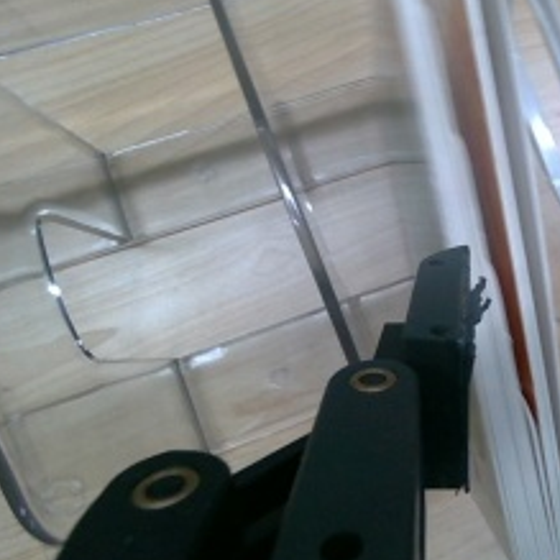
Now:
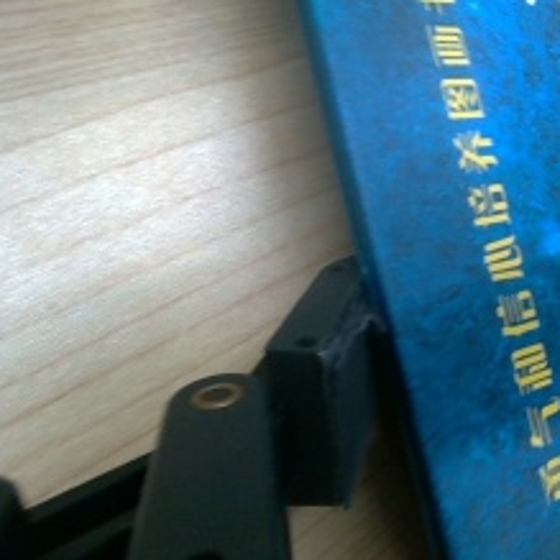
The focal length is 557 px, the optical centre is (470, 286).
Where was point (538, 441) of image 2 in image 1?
out of view
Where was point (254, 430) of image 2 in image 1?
on the gripper
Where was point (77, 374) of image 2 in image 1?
out of view
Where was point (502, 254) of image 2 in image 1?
out of view
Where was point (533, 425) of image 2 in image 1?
out of view
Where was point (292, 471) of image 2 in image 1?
on the gripper
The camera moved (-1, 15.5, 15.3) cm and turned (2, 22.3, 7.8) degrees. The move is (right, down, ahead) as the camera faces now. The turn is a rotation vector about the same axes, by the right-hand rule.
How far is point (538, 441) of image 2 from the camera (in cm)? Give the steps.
Match in image 1: out of view, so can't triangulate
Estimated depth ≈ 9.0 cm
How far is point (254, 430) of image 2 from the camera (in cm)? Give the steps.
Match in image 1: it moves with the camera, so can't triangulate
Estimated depth ≈ 6.2 cm
